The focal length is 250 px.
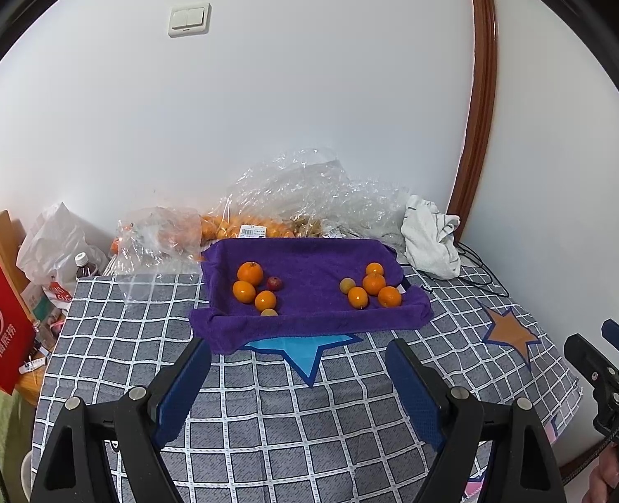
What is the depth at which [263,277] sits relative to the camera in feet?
1.425

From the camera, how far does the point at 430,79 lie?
0.530 meters

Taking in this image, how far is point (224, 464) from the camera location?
0.575 ft

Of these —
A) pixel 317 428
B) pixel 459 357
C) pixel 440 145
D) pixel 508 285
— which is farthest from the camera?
pixel 440 145

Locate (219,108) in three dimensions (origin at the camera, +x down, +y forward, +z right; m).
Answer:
(-0.321, 0.475, -0.194)

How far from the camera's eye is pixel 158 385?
0.066 m

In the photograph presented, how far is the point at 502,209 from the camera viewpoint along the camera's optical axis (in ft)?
1.888

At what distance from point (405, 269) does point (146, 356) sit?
500 millimetres

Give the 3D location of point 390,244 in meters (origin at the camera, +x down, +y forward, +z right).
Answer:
(-0.019, 0.603, 0.197)

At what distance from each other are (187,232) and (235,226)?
0.110 metres

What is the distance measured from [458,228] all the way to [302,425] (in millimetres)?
774

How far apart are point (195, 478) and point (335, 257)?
0.449 meters

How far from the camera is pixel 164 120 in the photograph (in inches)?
17.70

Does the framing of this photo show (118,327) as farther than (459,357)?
No

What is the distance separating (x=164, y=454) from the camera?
16.7cm

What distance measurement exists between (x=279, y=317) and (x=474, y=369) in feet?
1.014

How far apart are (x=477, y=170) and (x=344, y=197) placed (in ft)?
1.526

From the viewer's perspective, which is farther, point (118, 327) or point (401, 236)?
point (401, 236)

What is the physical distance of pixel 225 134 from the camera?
0.510 metres

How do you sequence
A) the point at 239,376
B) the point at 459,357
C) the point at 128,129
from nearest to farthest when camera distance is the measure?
the point at 239,376
the point at 459,357
the point at 128,129

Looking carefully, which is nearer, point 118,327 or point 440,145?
point 118,327

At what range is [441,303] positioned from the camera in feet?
1.385

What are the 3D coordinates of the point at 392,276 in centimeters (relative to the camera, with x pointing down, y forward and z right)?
(4.6, 46.0, 15.5)
